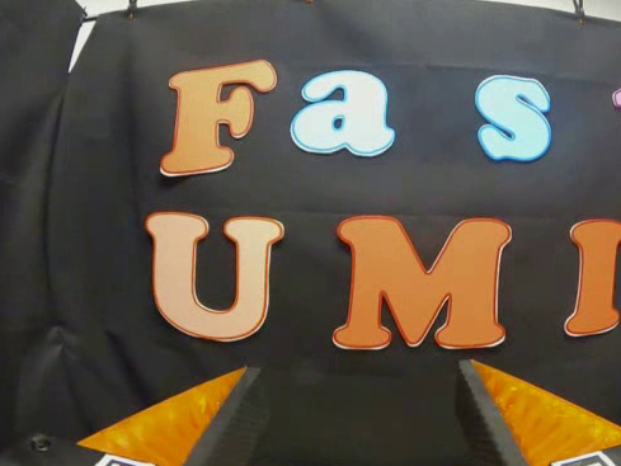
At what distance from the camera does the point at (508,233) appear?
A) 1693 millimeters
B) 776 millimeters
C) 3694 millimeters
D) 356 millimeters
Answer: B) 776 millimeters
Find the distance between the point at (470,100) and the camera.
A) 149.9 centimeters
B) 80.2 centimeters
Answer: B) 80.2 centimeters
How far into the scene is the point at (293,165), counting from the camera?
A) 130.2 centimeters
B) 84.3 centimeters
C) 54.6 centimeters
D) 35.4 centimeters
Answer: B) 84.3 centimeters
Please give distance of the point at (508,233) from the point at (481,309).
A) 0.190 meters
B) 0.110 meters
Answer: A) 0.190 meters
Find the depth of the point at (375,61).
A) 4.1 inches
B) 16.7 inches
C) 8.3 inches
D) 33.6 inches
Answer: D) 33.6 inches
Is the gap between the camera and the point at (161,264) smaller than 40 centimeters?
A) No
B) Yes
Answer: A) No
